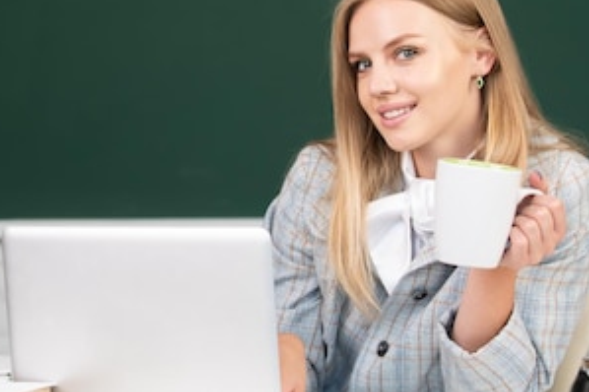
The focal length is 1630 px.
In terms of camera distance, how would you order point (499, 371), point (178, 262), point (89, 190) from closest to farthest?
point (178, 262), point (499, 371), point (89, 190)

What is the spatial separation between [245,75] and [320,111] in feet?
0.63

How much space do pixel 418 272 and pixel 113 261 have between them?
555 mm

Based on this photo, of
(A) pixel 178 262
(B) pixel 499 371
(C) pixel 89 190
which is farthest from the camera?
(C) pixel 89 190

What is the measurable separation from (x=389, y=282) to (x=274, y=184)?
67.9 inches

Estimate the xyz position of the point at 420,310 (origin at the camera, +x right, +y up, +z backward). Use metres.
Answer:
(0.16, -0.14, -2.08)

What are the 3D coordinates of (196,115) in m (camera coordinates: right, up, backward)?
(-0.23, 0.19, -3.79)

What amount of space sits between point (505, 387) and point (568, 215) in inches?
9.8

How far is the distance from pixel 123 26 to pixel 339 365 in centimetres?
177

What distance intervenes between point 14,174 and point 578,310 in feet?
6.63

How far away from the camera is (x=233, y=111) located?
3.78 m

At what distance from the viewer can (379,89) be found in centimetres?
203

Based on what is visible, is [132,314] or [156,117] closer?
[132,314]

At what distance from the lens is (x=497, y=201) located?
154 cm

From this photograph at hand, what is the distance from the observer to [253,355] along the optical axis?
161cm

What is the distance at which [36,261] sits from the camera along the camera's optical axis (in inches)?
65.3

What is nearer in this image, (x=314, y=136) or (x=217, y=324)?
(x=217, y=324)

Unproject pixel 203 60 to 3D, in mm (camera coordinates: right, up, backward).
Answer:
(-211, 317, -3788)

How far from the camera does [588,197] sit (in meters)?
2.05

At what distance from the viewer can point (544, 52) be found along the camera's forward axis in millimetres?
3798

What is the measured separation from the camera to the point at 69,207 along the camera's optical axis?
376 centimetres

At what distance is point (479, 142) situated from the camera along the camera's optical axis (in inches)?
85.8
